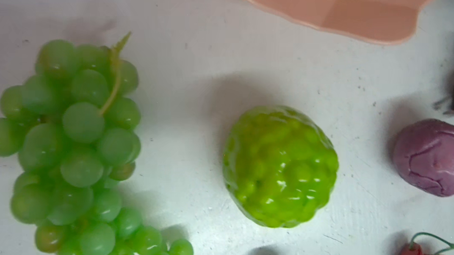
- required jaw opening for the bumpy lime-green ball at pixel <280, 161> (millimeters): 69
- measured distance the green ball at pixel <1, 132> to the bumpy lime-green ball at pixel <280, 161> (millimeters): 144
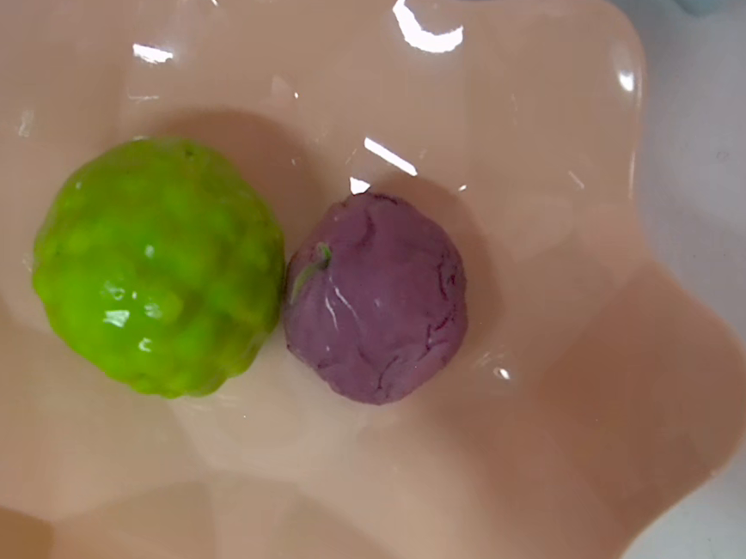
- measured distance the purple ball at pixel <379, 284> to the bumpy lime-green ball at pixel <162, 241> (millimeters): 59
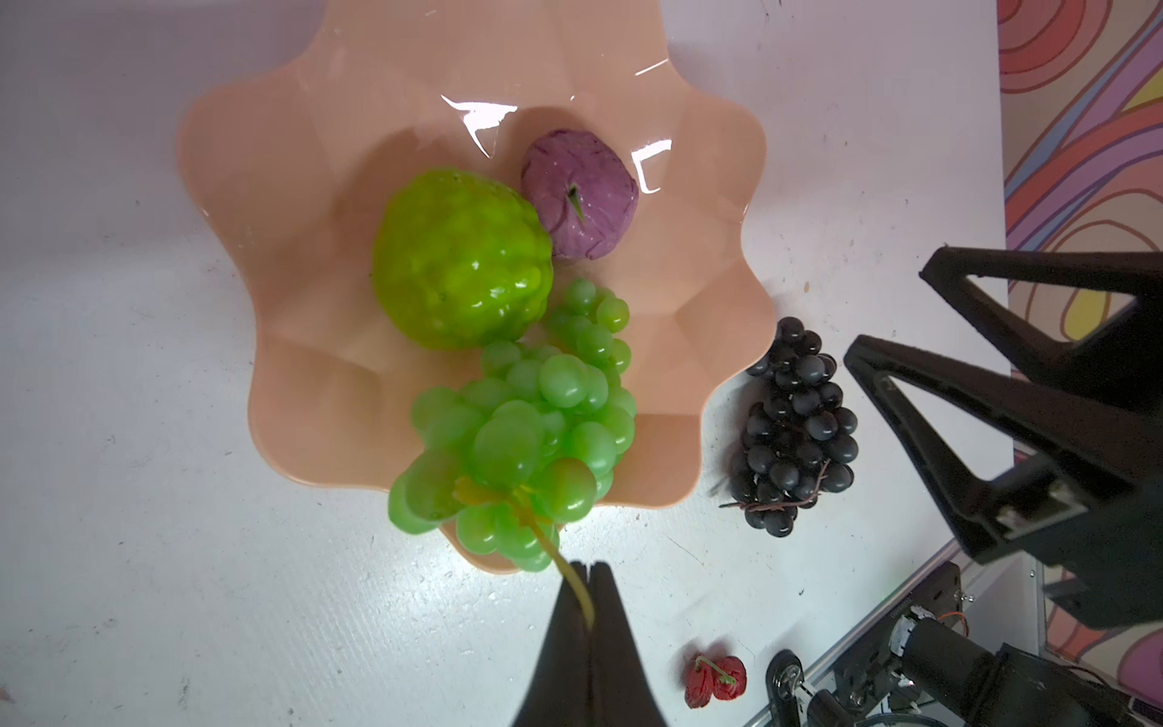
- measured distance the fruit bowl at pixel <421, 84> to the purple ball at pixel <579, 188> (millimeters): 80
